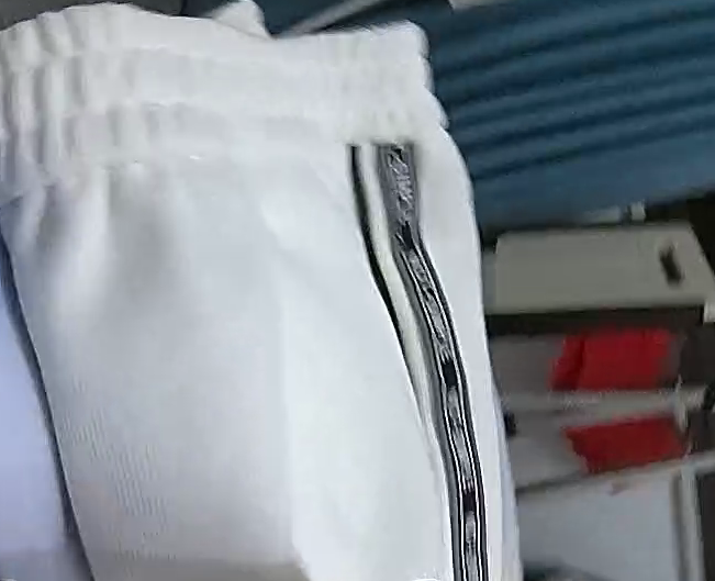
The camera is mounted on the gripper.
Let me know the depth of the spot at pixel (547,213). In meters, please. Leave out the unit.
1.66
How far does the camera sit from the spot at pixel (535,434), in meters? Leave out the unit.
1.60
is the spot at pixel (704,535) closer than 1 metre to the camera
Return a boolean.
false
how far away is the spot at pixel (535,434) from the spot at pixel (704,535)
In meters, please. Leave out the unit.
0.50
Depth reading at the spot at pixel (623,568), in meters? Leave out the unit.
1.61
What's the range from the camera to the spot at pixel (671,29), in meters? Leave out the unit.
1.62
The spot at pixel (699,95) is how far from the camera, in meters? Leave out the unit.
1.58
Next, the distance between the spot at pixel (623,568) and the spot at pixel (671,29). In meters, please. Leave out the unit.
1.13
